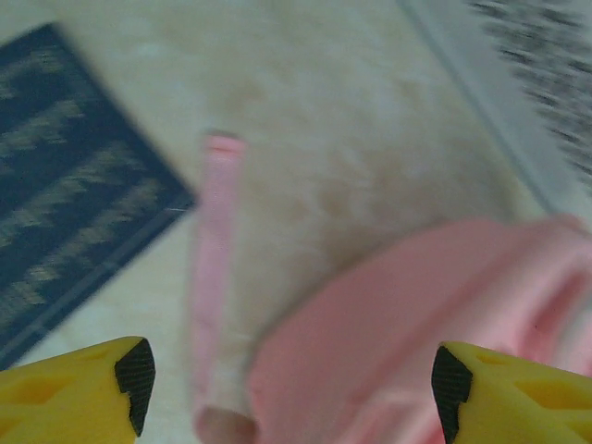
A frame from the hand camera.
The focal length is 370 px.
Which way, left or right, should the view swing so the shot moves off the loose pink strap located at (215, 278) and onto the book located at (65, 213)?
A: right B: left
B: left

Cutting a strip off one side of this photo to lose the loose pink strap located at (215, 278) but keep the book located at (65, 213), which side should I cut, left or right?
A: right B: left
A: right

